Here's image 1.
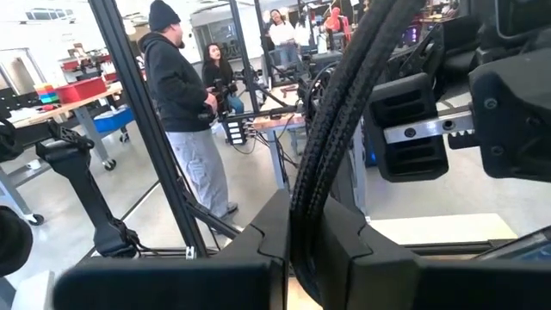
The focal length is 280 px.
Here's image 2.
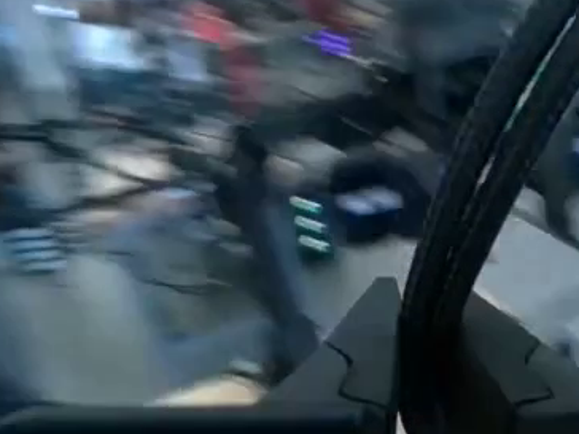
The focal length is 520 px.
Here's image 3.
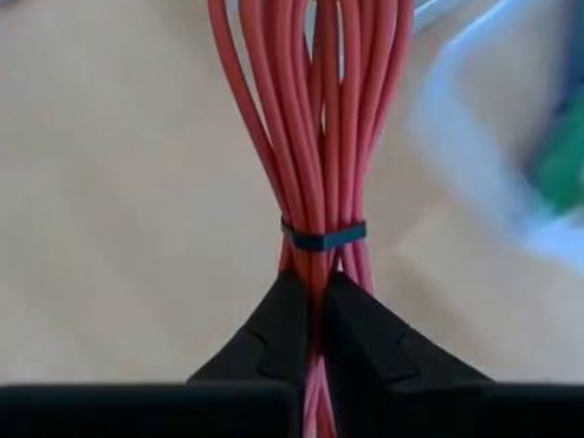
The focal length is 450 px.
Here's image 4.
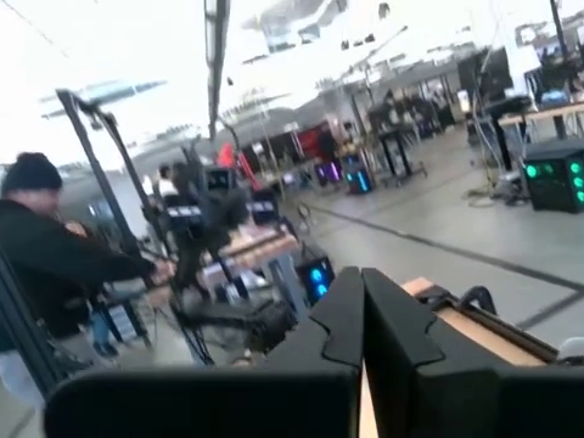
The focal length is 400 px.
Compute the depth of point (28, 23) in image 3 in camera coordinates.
Roughly 0.29 m

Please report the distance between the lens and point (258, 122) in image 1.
Roughly 1.92 m

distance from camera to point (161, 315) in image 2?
Roughly 2.65 m

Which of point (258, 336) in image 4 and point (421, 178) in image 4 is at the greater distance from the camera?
Point (421, 178) in image 4

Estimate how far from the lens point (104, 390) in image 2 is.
Roughly 2.26 m

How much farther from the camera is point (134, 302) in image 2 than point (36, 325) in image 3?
2.54 m

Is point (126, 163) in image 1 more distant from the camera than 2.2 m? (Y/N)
Y

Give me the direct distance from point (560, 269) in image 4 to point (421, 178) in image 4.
Roughly 3.67 m

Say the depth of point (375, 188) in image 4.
Roughly 5.85 m

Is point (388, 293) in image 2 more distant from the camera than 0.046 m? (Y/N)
Y

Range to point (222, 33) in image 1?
Roughly 3.93 m

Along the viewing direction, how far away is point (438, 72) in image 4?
Roughly 5.37 m

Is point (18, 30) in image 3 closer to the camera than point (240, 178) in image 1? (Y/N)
Y

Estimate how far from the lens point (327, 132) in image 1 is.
Roughly 0.07 m

